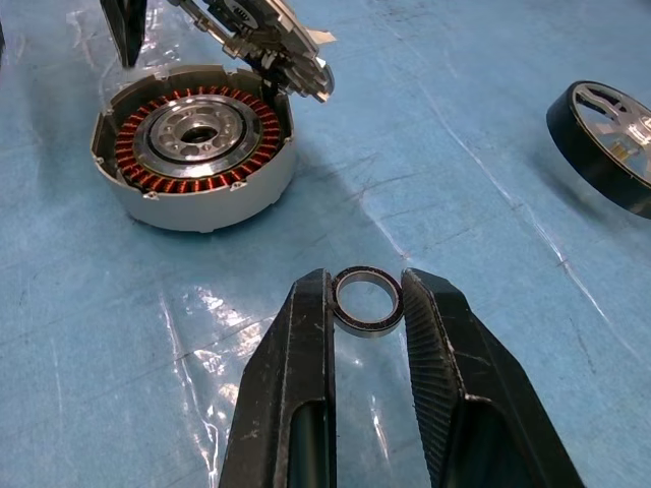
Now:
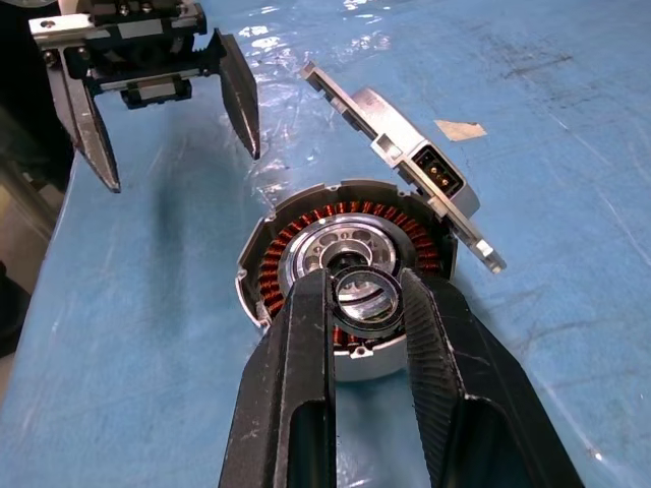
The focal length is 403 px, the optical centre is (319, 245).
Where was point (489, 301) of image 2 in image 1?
[335, 166]
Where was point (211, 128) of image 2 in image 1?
[56, 27]
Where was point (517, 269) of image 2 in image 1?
[356, 142]
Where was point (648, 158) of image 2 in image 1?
[456, 61]
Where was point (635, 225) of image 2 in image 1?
[444, 108]
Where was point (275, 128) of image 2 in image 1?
hidden
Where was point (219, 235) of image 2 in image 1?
[78, 126]
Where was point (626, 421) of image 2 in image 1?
[427, 235]
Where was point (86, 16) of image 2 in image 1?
out of view
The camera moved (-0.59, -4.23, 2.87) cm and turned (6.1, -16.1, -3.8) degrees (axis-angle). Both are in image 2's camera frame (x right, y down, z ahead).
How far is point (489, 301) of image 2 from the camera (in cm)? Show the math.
Match in image 1: (335, 166)
Lens distortion: small
With the camera's turn undone = (335, 166) rotated by (-6.1, 16.1, 3.8) degrees = (456, 212)
Disparity in y = 212 - 301 = -89 px
Pixels from centre = 212 - 245 = -33 px
Depth = (focal length · move down - pixels from centre · move ahead) / disparity = (403 · (-4.23) - (-33) · 2.87) / (-89) = (-1704.69 - (-94.71)) / (-89) = -1609.98 / (-89) = 18.1 cm
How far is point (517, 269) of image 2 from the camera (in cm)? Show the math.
Match in image 1: (356, 142)
Lens distortion: small
With the camera's turn undone = (356, 142) rotated by (-6.1, 16.1, 3.8) degrees = (480, 188)
Disparity in y = 188 - 269 = -81 px
Pixels from centre = 188 - 245 = -57 px
Depth = (focal length · move down - pixels from centre · move ahead) / disparity = (403 · (-4.23) - (-57) · 2.87) / (-81) = (-1704.69 - (-163.59)) / (-81) = -1541.1 / (-81) = 19.0 cm
